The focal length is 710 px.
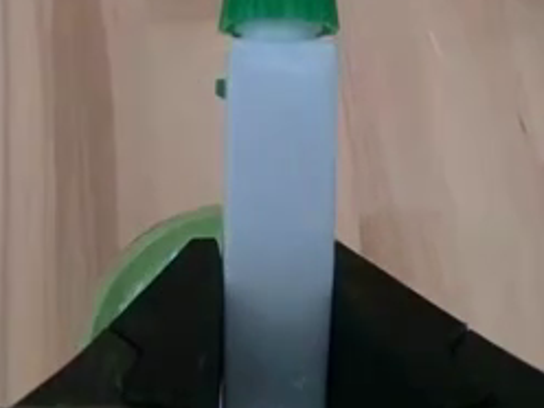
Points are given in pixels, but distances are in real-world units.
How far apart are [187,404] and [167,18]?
30.8 centimetres

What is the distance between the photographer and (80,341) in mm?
306

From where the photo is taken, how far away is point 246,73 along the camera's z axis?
87mm

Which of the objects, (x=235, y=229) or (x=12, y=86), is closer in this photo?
(x=235, y=229)

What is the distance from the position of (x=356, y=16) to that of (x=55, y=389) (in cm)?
32.4

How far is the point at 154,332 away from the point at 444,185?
28.7cm

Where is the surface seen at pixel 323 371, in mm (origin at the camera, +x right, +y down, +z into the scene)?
(6, 21, 92)

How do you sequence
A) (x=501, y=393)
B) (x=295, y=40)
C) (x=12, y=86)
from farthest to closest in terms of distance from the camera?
(x=12, y=86) → (x=295, y=40) → (x=501, y=393)

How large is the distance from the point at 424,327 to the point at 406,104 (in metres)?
0.287

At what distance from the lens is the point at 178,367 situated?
68 millimetres

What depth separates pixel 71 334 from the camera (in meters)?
0.306

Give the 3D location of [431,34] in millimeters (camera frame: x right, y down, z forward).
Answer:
(80, -86, 364)

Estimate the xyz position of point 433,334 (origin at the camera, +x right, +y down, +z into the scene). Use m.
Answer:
(0.016, 0.013, 0.076)

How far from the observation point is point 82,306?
12.20 inches

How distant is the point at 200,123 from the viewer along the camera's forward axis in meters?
0.337

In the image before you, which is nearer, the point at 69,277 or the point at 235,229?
the point at 235,229

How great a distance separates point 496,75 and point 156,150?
0.570 ft

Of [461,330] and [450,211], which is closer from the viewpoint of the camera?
[461,330]

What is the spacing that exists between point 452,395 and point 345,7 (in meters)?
0.320

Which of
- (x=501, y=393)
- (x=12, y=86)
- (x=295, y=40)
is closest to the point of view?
(x=501, y=393)

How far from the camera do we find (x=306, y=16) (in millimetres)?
87

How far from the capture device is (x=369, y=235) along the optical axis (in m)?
0.335

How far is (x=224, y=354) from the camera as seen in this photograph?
91 millimetres
